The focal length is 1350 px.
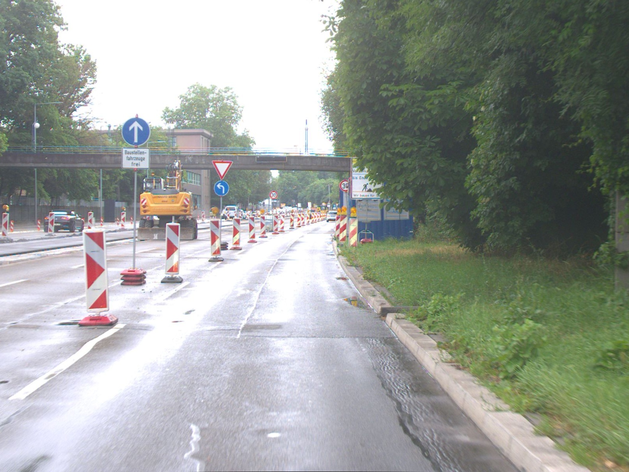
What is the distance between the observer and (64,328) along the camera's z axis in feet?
56.0

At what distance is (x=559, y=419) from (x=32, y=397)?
169 inches

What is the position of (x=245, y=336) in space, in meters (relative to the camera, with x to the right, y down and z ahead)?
(-0.84, 1.21, 16.34)

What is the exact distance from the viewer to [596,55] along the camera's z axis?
15.6 metres

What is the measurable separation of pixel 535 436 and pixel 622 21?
8.44 metres

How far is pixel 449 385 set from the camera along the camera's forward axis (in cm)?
1175

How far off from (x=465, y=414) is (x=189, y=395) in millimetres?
2276

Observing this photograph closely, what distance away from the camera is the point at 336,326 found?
1750cm

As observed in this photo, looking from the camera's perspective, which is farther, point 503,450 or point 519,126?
point 519,126

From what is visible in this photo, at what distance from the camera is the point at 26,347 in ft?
48.2

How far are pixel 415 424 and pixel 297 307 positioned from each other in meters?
10.9

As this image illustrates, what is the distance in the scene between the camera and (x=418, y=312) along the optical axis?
57.0 feet

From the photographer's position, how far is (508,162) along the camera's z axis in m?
22.5

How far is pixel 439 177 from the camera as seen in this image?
2774 cm

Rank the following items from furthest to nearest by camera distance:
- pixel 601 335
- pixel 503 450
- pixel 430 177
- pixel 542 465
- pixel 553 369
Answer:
pixel 430 177, pixel 601 335, pixel 553 369, pixel 503 450, pixel 542 465

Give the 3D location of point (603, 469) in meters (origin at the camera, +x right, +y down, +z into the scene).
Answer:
(1.55, 1.24, 7.23)

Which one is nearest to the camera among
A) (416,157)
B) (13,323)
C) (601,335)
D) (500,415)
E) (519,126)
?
(500,415)

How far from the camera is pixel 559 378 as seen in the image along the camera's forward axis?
9144 millimetres

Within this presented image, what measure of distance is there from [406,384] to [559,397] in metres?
2.92

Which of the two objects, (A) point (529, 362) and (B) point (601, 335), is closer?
(A) point (529, 362)

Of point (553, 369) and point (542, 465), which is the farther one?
point (553, 369)

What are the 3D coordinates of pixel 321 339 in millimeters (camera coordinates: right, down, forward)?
(80, 1206, 15817)

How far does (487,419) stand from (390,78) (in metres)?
19.2
